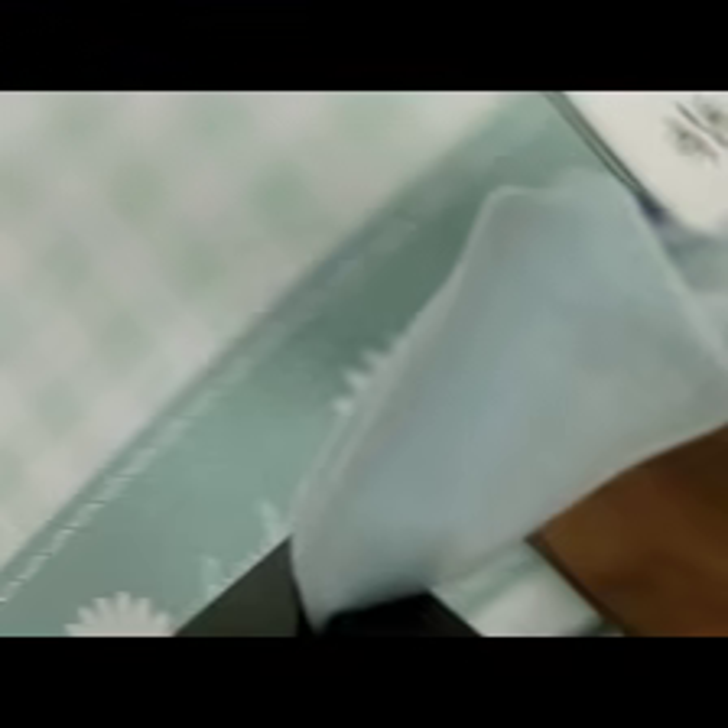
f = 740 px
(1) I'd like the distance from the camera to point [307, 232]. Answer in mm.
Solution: about 529 millimetres
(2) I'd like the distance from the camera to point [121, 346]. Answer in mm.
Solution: about 581 millimetres
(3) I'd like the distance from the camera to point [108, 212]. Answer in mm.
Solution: about 575 millimetres
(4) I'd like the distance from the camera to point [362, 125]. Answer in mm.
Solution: about 504 millimetres
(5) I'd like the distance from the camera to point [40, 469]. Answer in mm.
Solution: about 612 millimetres
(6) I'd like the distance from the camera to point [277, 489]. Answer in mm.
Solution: about 556 millimetres
